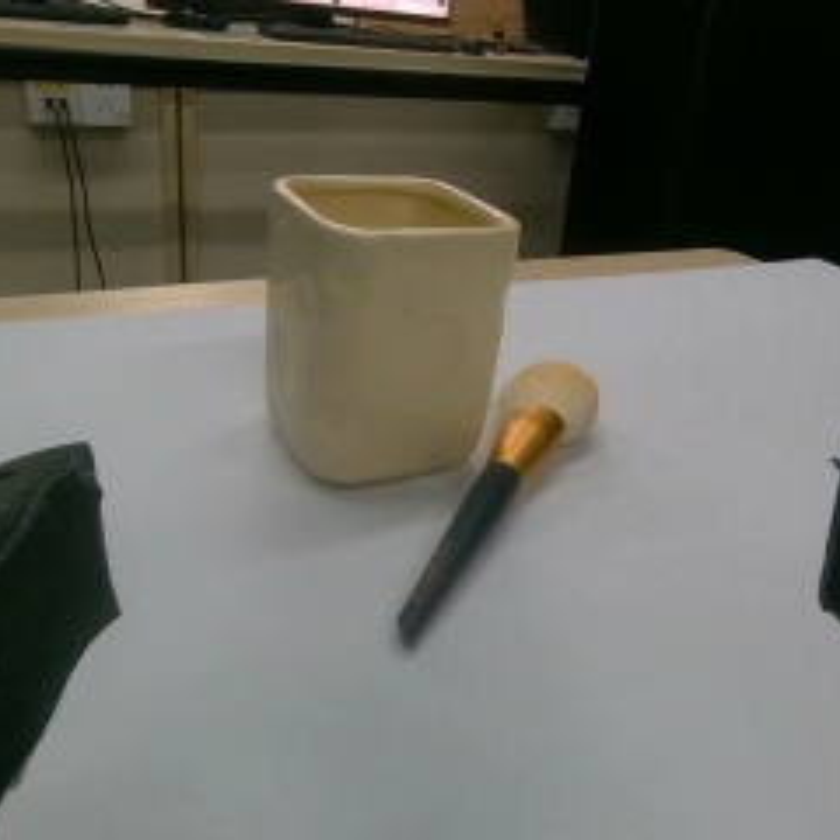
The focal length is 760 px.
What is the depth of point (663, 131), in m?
1.474
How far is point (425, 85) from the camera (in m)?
1.236
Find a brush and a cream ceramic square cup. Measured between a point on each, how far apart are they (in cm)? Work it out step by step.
Brush: pixel (551, 393), depth ≈ 35.2 cm
Cream ceramic square cup: pixel (390, 250), depth ≈ 26.1 cm
Gap across the image ≈ 8.8 cm
Depth gap = 35.2 - 26.1 = 9.1 cm
Straight-line distance = √(gap across the image² + depth gap²) = √(8.8² + 9.1²) = 12.7 cm
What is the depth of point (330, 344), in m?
0.279
